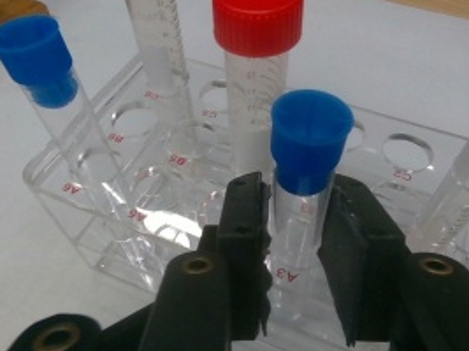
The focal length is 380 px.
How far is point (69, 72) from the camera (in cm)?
10.0
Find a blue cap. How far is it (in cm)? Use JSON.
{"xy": [311, 116], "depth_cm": 6.4}
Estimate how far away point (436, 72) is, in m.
0.271
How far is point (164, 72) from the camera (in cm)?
14.3
